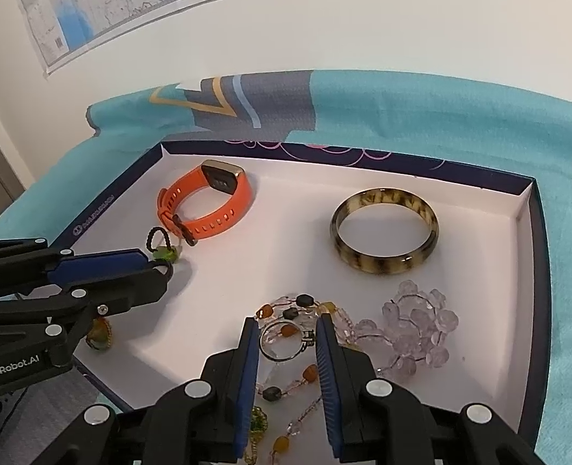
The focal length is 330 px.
(1) Please tell me the depth of the point at (388,327) as seen from the camera. Use m.
Solution: 0.135
(2) Pick the nearer of the point at (301,430) and the point at (264,112).
Solution: point at (301,430)
(3) Are the camera and the point at (370,79) separated by more than 0.52 metres?
Solution: no
